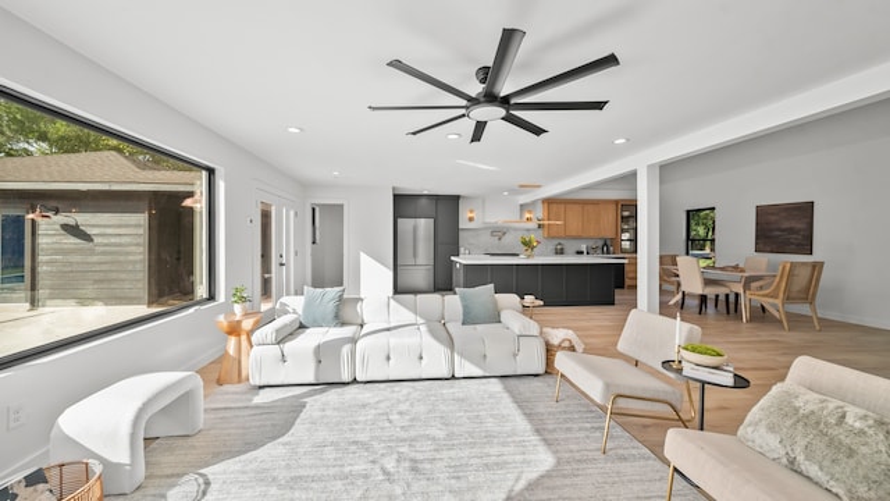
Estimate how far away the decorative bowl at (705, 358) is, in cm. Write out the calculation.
Edges: (680, 355), (726, 362)
True size: about 25.1 cm
Size in the image = sqrt((726 - 680)^2 + (362 - 355)^2) = 47 px
Focal length: about 340 px
Distance = focal length * true size / size in the image = 340 * 25.1 / 47 = 181.6 cm
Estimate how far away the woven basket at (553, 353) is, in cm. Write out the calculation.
Edges: (553, 344), (553, 374)
True size: about 28.6 cm
Size in the image = 374 - 344 = 30 px
Distance = focal length * true size / size in the image = 340 * 28.6 / 30 = 324.1 cm
